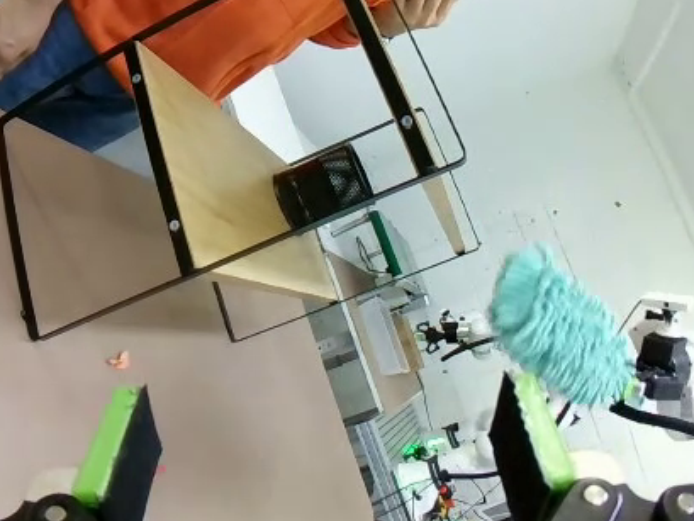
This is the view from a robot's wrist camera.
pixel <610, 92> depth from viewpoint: 3417 mm
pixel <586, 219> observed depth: 3424 mm
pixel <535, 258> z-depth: 526 mm
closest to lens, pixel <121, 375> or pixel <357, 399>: pixel <121, 375>
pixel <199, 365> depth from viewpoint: 707 mm
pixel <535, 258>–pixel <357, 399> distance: 1468 mm
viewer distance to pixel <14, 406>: 394 mm
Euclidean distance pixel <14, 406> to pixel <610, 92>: 3719 mm
